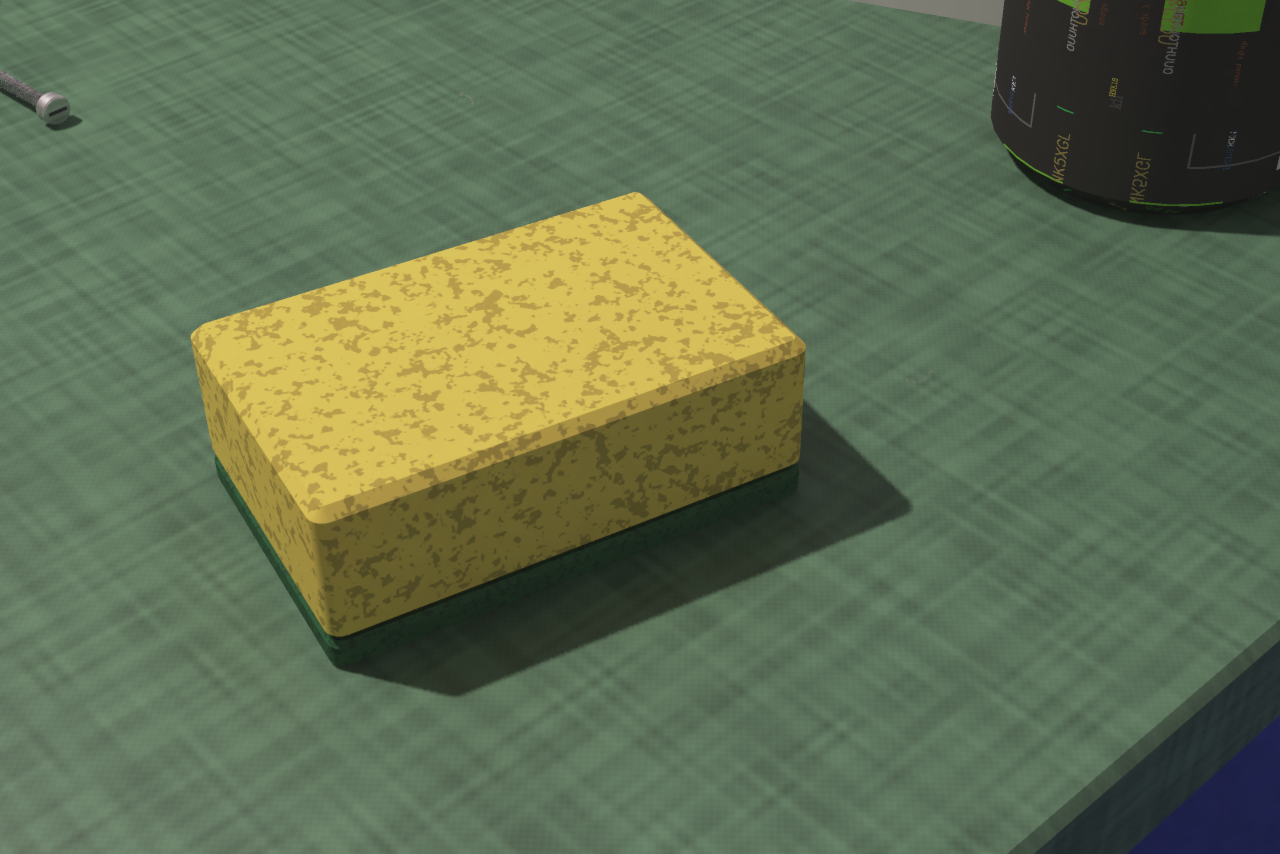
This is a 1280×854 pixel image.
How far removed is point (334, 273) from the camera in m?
0.415

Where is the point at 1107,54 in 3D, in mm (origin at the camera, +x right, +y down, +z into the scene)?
(101, -80, 405)

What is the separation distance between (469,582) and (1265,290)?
0.193 metres

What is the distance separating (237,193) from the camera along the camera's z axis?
44.1 cm

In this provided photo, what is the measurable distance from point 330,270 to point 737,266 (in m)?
0.090

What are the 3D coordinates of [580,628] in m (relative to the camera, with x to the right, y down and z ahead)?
(-0.010, 0.035, 0.328)

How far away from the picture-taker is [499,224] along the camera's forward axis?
43.0 cm

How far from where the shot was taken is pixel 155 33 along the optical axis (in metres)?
0.506

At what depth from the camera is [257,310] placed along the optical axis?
342 mm

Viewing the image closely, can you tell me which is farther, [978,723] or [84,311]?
[84,311]

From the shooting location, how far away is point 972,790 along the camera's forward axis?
0.979 ft

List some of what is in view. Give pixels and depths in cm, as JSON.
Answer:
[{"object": "sponge", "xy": [497, 419], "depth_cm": 31.7}]

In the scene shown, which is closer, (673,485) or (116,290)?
(673,485)

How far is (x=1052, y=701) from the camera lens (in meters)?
0.313

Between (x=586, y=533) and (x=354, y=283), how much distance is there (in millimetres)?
65

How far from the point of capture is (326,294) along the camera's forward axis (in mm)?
346

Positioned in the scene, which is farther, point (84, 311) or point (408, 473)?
point (84, 311)

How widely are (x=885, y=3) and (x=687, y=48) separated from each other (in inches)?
2.34
